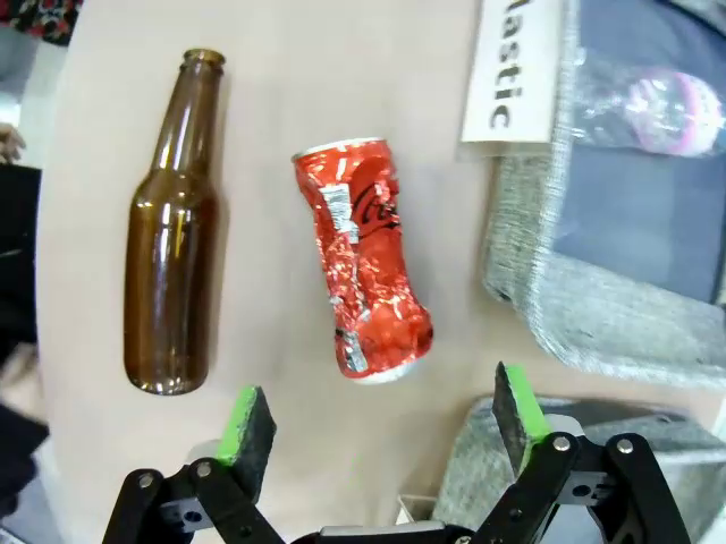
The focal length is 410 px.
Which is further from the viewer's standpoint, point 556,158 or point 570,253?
point 570,253

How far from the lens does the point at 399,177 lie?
9.19 inches

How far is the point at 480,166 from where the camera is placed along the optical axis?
0.232 metres

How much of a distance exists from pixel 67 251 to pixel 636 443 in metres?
0.333

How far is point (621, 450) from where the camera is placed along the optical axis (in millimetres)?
85

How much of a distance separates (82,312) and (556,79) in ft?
1.065

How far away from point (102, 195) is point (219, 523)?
0.242m

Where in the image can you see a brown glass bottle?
(169, 248)

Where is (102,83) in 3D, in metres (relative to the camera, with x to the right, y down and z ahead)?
(-0.181, -0.136, 0.223)

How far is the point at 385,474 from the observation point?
0.880 ft

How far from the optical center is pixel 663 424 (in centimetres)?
22.9

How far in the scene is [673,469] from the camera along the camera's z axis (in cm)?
25.6

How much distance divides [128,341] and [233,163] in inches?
4.76

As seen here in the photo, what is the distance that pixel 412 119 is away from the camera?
22.8 cm

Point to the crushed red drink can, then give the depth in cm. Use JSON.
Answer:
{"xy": [363, 261], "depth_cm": 20.5}

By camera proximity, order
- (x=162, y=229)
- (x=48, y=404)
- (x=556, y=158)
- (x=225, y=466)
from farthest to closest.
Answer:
(x=48, y=404)
(x=162, y=229)
(x=556, y=158)
(x=225, y=466)

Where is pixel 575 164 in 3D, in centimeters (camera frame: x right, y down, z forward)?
(13.0, -6.9, 22.3)

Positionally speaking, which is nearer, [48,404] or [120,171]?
[120,171]

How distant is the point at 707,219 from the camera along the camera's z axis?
22.5 centimetres
